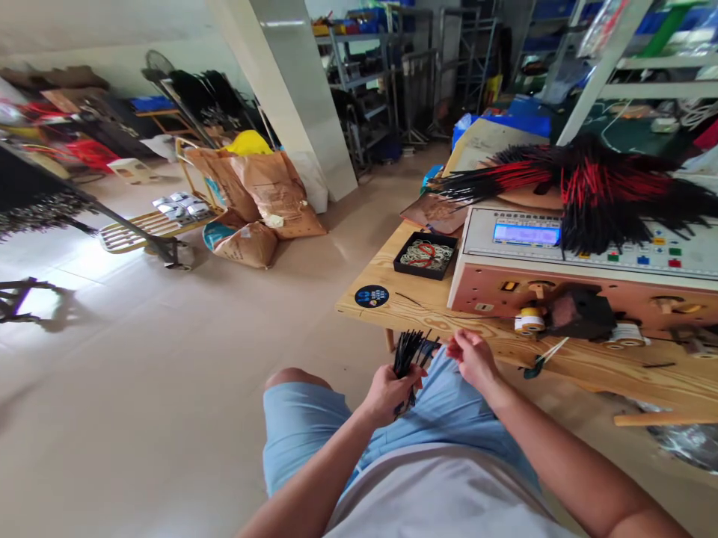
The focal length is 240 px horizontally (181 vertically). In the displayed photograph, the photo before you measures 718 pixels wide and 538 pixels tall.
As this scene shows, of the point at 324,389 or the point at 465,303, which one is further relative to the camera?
the point at 324,389

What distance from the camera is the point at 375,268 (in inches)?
29.86

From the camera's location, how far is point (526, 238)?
35.8 centimetres

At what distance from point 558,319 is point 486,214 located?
0.881 ft

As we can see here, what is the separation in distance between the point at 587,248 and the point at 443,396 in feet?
1.679

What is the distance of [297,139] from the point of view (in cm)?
195.1

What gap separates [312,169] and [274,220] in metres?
0.660

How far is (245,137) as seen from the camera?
2057mm

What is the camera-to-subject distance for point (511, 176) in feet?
1.268

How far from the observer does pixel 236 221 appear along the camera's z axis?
2.217 meters

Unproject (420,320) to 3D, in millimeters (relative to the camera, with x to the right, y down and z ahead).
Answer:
(161, 180, 590)

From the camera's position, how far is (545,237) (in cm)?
35.1

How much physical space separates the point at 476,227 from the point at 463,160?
637 millimetres

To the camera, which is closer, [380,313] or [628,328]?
[628,328]

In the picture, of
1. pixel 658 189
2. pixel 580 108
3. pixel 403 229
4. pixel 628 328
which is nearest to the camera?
pixel 658 189

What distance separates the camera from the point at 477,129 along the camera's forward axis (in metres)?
0.895

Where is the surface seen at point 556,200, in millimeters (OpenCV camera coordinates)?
(333, -154, 348)

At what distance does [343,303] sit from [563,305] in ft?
1.679

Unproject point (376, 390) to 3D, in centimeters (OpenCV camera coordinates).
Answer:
(3.1, 27.2, 38.9)

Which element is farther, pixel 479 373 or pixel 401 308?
pixel 401 308

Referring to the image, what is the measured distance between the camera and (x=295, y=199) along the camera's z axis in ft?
6.016

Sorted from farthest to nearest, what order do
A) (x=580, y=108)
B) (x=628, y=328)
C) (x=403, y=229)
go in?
(x=403, y=229) > (x=580, y=108) > (x=628, y=328)

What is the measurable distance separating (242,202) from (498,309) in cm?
217.0
